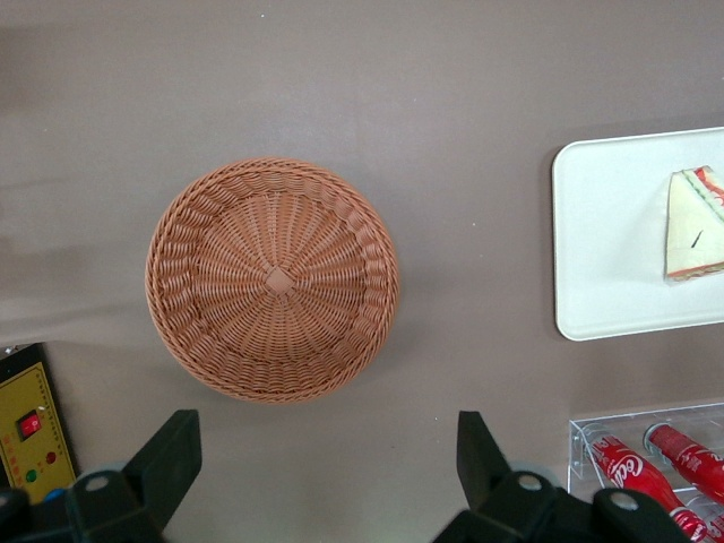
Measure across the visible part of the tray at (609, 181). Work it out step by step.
Real size ≈ 26.5 cm
Edge pixels: (637, 135), (642, 331)
Size in the image = √((642 - 637)² + (331 - 135)²) = 196 px
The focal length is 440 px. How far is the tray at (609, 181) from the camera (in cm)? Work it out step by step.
Distance = focal length × real size / size in the image = 440 × 26.5 / 196 = 59.5 cm
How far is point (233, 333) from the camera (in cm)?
56.1
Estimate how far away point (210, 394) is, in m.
0.59
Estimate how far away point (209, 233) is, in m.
0.54
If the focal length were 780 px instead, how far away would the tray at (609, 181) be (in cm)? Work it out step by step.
Distance = focal length × real size / size in the image = 780 × 26.5 / 196 = 105.5 cm
